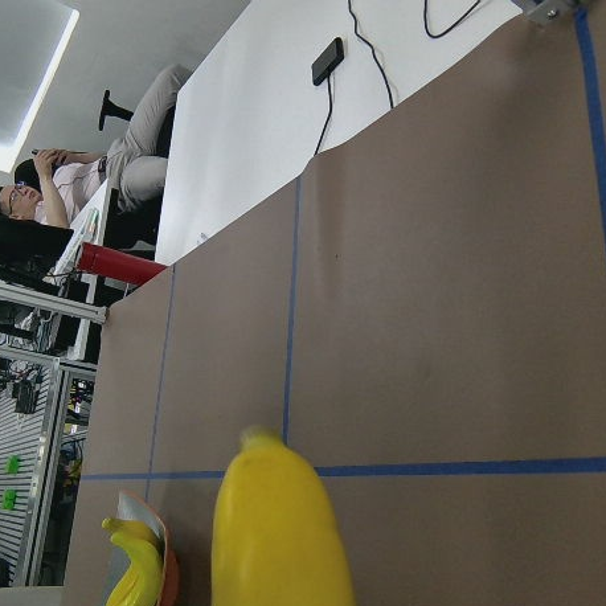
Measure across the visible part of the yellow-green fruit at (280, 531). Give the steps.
Actual size ≈ 3.0 cm
Opposite edges: (213, 531), (338, 531)
Apparent size = 338 − 213 = 125 px
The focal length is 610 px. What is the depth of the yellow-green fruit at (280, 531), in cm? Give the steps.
Depth = focal length × actual size ÷ apparent size = 610 × 3.0 ÷ 125 = 14.6 cm
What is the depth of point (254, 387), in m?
0.82
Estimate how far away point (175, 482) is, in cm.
96.6
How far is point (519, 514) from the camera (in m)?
0.46
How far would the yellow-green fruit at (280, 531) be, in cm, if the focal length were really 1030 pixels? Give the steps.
Depth = focal length × actual size ÷ apparent size = 1030 × 3.0 ÷ 125 = 24.7 cm
